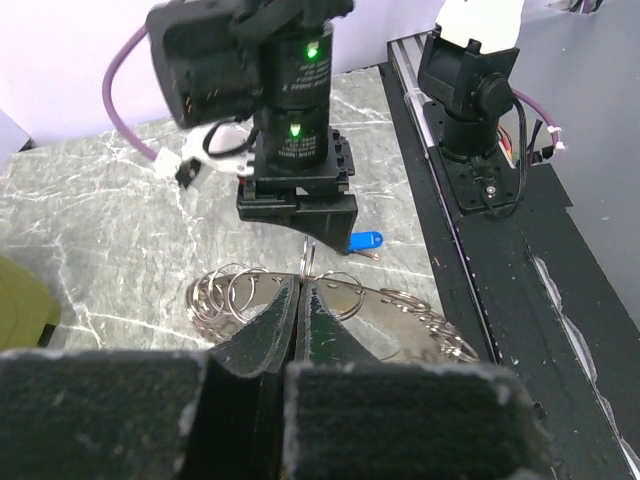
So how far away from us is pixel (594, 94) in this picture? 0.496m
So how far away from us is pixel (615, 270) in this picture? 0.363m
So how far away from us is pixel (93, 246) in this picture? 0.545m
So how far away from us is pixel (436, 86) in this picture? 0.397m
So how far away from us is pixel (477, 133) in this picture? 0.433m
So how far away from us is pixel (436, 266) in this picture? 0.415m
